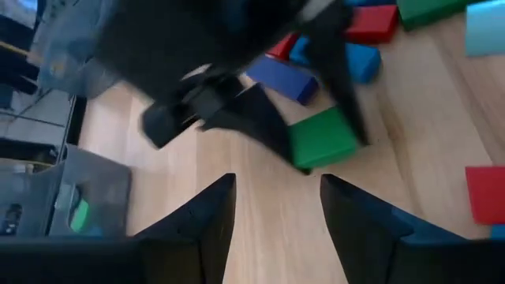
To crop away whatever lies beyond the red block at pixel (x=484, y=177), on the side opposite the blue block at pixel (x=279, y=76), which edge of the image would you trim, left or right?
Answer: right
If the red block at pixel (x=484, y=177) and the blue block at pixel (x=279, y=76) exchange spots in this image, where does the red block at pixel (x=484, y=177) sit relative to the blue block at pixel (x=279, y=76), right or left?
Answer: left
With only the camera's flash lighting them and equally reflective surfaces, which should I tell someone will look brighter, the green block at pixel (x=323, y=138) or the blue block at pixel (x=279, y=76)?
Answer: the green block
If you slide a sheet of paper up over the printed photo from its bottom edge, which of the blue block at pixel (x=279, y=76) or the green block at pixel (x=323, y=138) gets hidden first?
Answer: the green block
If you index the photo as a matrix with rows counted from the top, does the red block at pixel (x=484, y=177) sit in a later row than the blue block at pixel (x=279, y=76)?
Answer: yes
